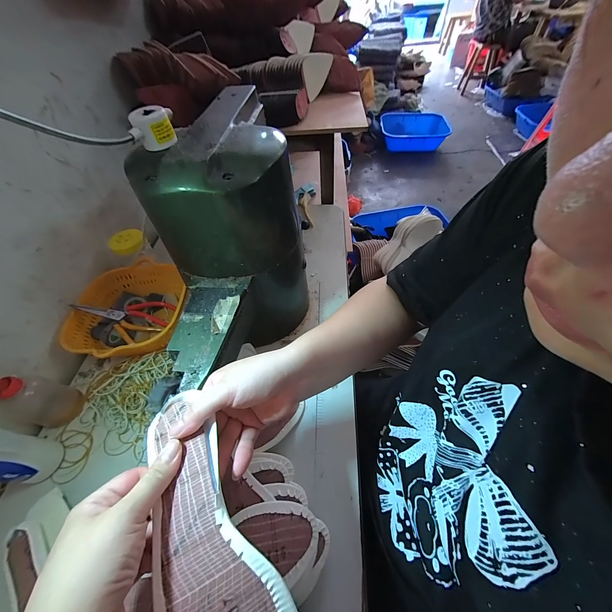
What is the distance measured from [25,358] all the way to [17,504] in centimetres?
20.4

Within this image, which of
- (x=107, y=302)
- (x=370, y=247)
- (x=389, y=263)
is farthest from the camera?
(x=370, y=247)

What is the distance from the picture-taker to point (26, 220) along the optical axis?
1.397 feet

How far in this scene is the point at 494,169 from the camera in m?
1.964

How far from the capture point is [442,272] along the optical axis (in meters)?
0.279

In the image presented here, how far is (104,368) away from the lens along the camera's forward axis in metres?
0.488

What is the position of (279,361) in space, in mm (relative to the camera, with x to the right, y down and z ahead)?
(-26, 54, 254)

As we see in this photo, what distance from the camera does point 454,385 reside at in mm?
223

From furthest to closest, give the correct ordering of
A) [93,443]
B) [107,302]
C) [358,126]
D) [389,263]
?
[389,263] → [358,126] → [107,302] → [93,443]

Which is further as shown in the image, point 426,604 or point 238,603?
point 426,604

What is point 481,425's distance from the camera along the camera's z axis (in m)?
0.198

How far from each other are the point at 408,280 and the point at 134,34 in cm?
87.5

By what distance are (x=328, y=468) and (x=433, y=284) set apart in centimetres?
29.8

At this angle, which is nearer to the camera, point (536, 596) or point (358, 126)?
point (536, 596)

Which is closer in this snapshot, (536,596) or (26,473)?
(536,596)

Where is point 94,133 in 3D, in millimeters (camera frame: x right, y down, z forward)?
(-440, -359, 539)

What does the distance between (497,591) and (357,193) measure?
2156mm

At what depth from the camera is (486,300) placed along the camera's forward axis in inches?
8.20

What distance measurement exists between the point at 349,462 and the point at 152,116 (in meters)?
0.508

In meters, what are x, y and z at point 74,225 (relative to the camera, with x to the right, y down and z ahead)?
(-0.456, -0.158, 0.510)

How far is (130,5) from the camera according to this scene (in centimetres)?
57.1

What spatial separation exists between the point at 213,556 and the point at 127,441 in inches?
12.41

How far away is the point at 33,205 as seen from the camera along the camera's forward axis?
436 millimetres
